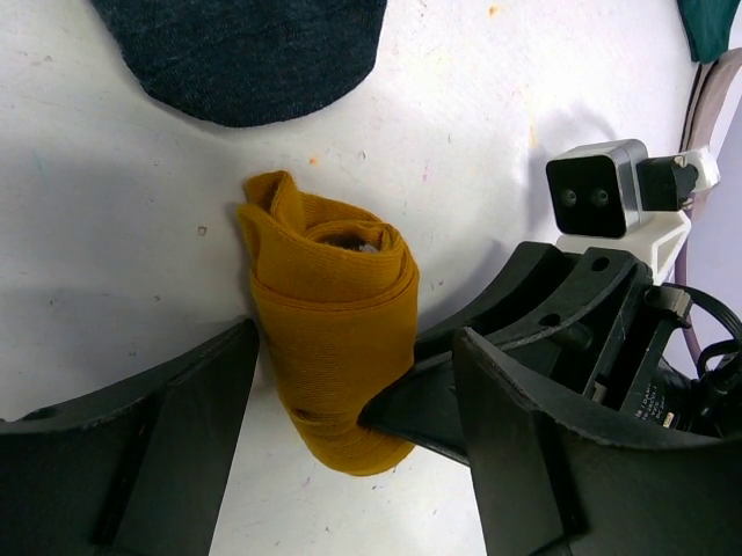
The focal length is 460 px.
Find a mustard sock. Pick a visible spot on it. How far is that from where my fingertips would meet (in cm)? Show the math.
Where the fingertips would meet: at (351, 335), depth ≈ 14.9 cm
Mustard sock: at (336, 301), depth ≈ 13.2 cm
Forward = object depth - fingertip depth = 13.2 - 14.9 = -1.7 cm
Right of the fingertips ≈ -0.4 cm
Down from the fingertips ≈ -1.2 cm
Straight-line distance = √(forward² + right² + down²) = √((-1.7)² + (-0.4)² + (-1.2)²) = 2.1 cm
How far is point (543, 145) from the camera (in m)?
0.250
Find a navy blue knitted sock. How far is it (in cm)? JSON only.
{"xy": [233, 63], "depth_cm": 11.1}
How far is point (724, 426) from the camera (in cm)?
19.8
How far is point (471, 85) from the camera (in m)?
0.194
